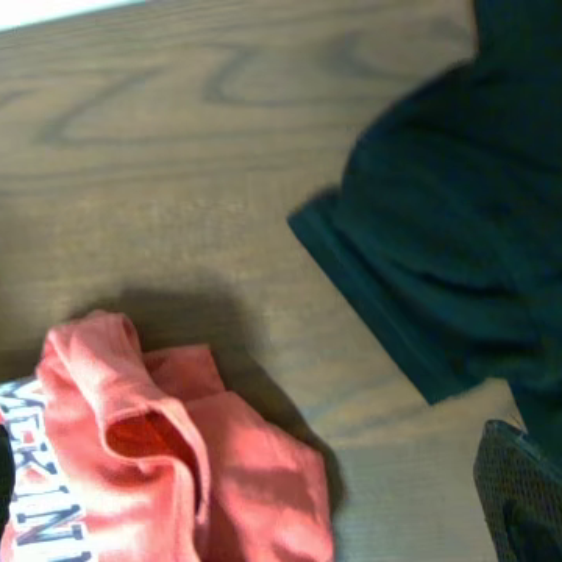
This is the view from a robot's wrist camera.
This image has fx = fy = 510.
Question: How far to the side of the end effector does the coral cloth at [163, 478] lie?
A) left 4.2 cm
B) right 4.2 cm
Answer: A

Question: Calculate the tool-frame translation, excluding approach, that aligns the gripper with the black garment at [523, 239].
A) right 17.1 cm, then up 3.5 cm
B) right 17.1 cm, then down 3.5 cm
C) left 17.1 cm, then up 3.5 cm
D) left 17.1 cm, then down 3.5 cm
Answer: B

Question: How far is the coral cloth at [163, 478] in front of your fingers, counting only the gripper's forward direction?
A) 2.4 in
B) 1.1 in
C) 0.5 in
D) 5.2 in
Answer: D

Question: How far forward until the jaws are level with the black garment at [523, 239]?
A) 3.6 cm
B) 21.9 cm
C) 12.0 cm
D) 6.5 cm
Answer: B

